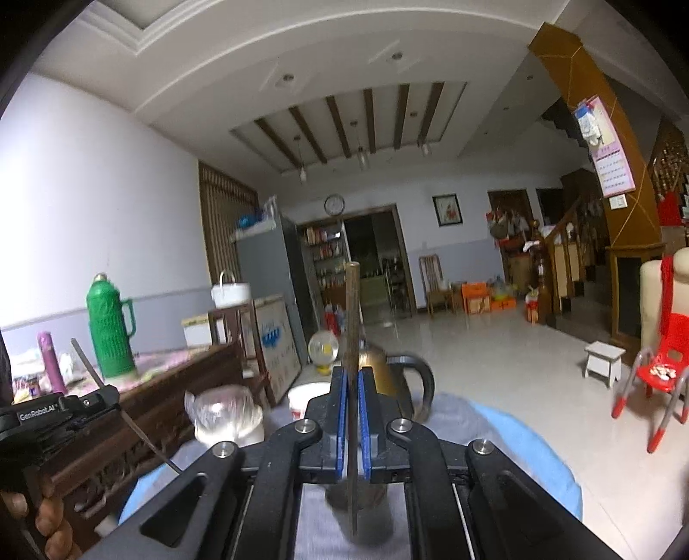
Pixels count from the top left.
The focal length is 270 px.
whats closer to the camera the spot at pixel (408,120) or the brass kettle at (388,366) The brass kettle at (388,366) is closer.
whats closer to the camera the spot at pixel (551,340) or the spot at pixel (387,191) The spot at pixel (551,340) is closer.
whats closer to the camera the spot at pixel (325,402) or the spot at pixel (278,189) The spot at pixel (325,402) is closer.
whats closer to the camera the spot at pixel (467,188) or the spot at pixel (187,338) The spot at pixel (187,338) is closer.
